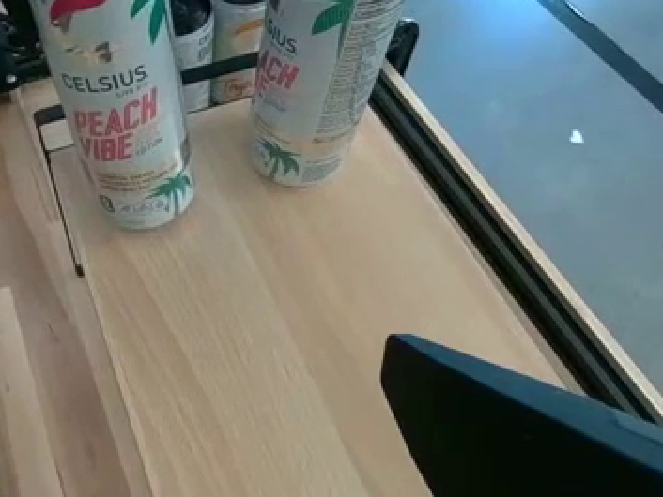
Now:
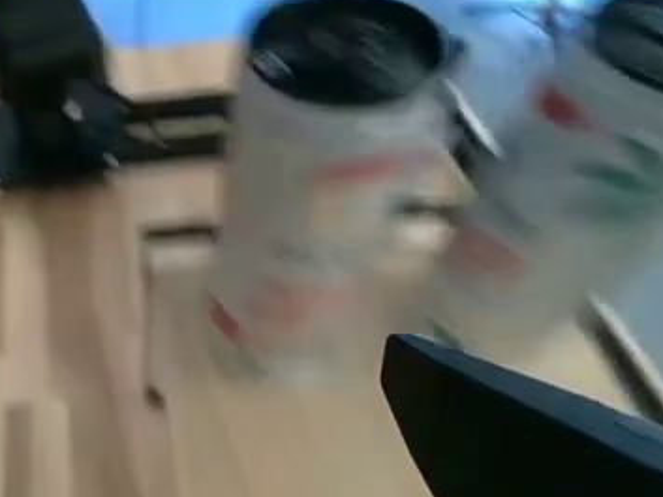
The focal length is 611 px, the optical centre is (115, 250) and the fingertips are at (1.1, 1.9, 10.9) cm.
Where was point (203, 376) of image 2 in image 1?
[110, 235]
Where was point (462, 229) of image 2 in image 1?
[260, 58]
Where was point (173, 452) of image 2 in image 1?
[95, 303]
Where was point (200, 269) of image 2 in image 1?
[72, 137]
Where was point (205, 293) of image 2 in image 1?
[80, 159]
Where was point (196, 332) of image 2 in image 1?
[91, 198]
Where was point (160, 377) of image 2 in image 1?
[77, 248]
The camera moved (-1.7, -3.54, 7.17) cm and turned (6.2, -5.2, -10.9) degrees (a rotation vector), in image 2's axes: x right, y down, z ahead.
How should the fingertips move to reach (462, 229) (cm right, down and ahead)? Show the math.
Same point in image 1: (260, 58)
Lens distortion: small
Corrected for the turn = (260, 58) rotated by (-6.2, 5.2, 10.9) degrees = (343, 160)
Shift in x = 343 - 462 = -119 px
Pixels from centre = 343 - 115 = 228 px
Depth = (focal length * move right - pixels from centre * move ahead) / shift = (611 * (-1.7) - 228 * 7.17) / (-119) = (-1038.7 - 1634.76) / (-119) = -2673.46 / (-119) = 22.5 cm
Right of the camera ≈ 13.0 cm
Down from the camera ≈ -0.8 cm
From the fingertips = (right, down, depth) - fingertips = (13.0, -0.8, 22.5) - (1.1, 1.9, 10.9) = (11.9, -2.7, 11.6) cm
Is that point where the fingertips would close? no
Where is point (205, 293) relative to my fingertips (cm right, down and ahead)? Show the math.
Same point in image 1: (80, 159)
Lens distortion: small
Corrected for the turn = (80, 159) rotated by (-6.2, 5.2, 10.9) degrees = (147, 226)
Shift in y = 226 - 293 = -67 px
Pixels from centre = 226 - 250 = -24 px
Depth = (focal length * move down - pixels from centre * move ahead) / shift = (611 * (-3.54) - (-24) * 7.17) / (-67) = (-2162.94 - (-172.08)) / (-67) = -1990.86 / (-67) = 29.7 cm
Right of the camera = (x - centre x) * depth / focal length = (205 - 115) * 29.7 / 611 = 4.4 cm
Down from the camera = (y - centre y) * depth / focal length = (293 - 250) * 29.7 / 611 = 2.1 cm
From the fingertips = (right, down, depth) - fingertips = (4.4, 2.1, 29.7) - (1.1, 1.9, 10.9) = (3.3, 0.2, 18.8) cm
Is that point where the fingertips would close? no
